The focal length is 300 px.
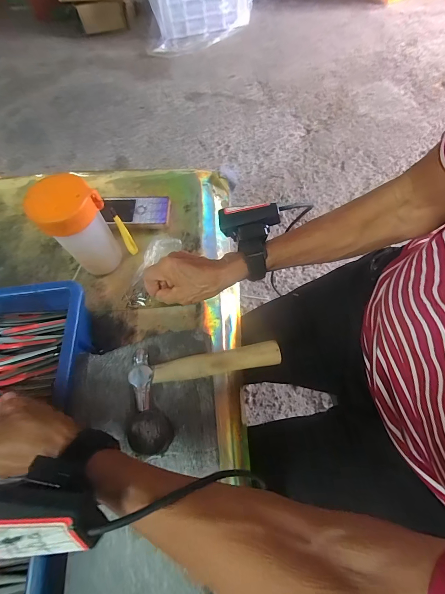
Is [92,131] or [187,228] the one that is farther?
[92,131]

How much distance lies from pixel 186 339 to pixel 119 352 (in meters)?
0.075

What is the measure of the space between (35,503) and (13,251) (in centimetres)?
39.8

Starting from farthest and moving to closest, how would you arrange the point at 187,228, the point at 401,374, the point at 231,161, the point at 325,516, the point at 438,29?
the point at 438,29, the point at 231,161, the point at 187,228, the point at 401,374, the point at 325,516

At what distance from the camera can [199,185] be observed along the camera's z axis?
50.2cm

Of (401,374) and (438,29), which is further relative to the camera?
(438,29)

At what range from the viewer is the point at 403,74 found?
4.681ft

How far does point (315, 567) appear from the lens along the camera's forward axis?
0.488 feet

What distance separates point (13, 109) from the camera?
1.392 metres

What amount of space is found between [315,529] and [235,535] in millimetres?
45

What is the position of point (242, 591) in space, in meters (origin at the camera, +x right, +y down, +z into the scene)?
(0.011, 0.152, 0.155)

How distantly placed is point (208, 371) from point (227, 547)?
152 millimetres

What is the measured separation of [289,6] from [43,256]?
229.1 centimetres

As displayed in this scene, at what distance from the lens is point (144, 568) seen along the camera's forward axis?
24.6cm

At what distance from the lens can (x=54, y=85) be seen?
1481 millimetres

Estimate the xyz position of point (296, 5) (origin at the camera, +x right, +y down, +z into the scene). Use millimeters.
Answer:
(453, -1789, 1833)

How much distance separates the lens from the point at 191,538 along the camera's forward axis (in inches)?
6.79

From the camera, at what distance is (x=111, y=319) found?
0.406 meters

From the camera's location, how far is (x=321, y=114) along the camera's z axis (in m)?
1.359

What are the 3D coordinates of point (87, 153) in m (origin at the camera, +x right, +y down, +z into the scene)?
(-0.597, -0.633, 1.317)

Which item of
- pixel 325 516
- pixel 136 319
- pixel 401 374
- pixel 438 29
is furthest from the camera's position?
pixel 438 29

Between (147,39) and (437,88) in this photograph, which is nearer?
(437,88)

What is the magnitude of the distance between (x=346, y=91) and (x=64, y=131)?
1320 millimetres
